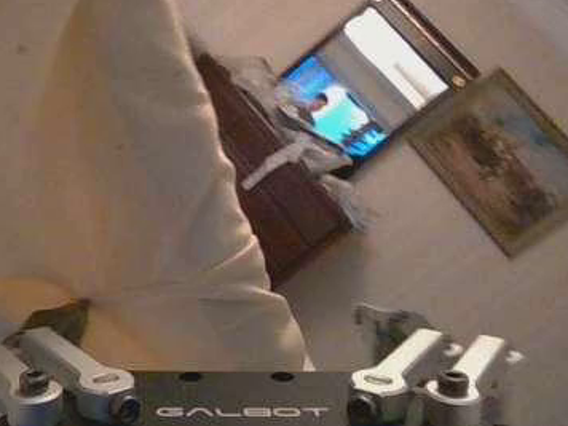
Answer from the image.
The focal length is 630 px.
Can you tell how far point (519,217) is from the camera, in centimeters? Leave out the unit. 351.3
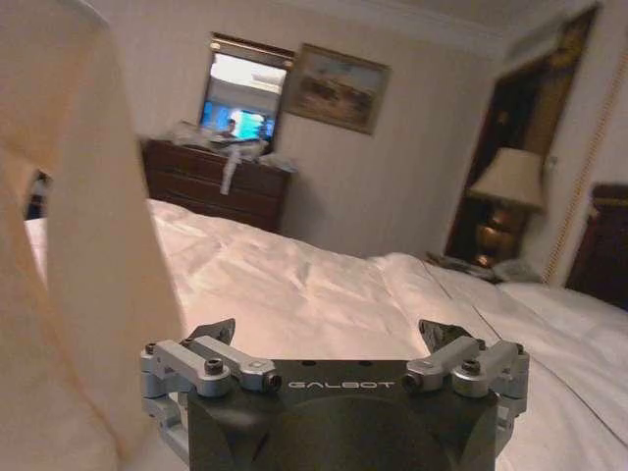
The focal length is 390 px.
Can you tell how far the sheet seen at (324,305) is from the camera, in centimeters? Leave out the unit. 93.0
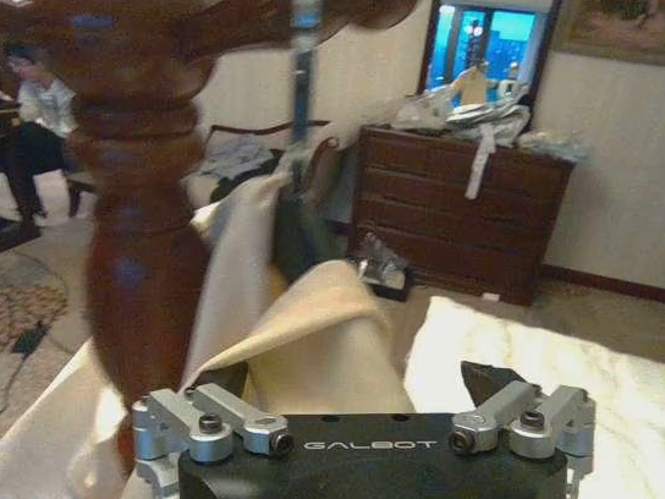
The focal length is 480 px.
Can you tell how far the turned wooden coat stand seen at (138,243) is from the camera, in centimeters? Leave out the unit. 26.3
